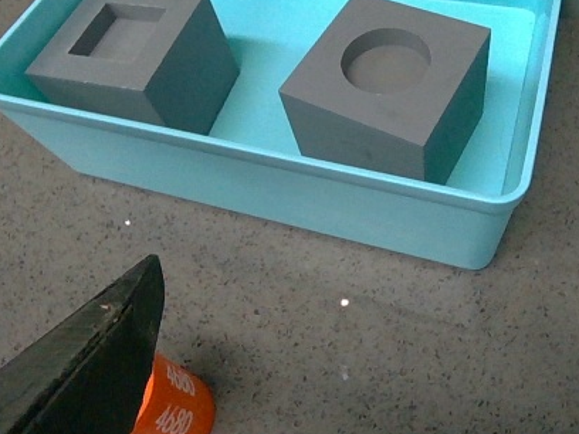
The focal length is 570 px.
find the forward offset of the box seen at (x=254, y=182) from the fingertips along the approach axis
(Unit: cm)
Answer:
18.2 cm
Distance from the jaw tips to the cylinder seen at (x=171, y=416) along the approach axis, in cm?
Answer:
8.1 cm
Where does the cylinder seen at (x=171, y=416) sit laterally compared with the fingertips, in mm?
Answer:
84 mm to the left
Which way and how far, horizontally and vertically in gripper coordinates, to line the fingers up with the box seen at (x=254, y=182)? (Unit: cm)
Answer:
5.5 cm to the left / 10.4 cm down
